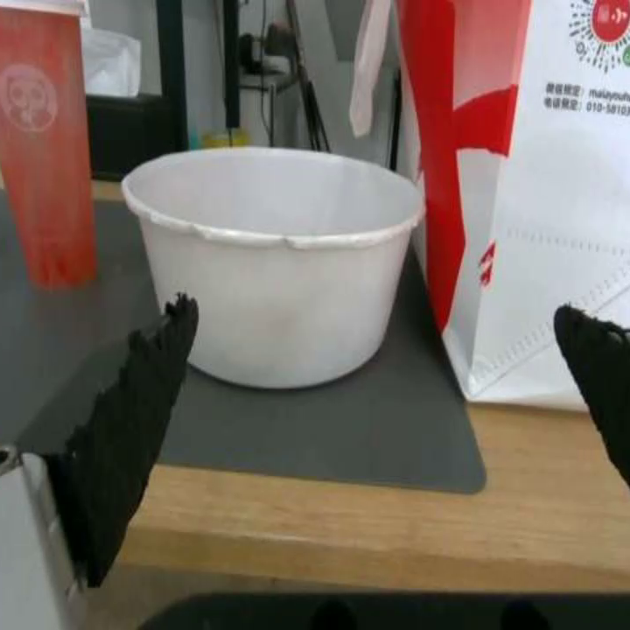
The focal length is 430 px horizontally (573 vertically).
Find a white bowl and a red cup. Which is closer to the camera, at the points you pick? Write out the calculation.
White bowl: pixel (275, 257), depth ≈ 25.2 cm
Red cup: pixel (32, 148), depth ≈ 34.3 cm
Comparison: 25.2 < 34.3
Closer to the camera: white bowl
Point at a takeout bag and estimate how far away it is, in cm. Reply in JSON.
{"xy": [610, 192], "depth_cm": 25.1}
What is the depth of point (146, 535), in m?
0.213
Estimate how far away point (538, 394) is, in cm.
29.7
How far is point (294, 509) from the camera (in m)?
0.225
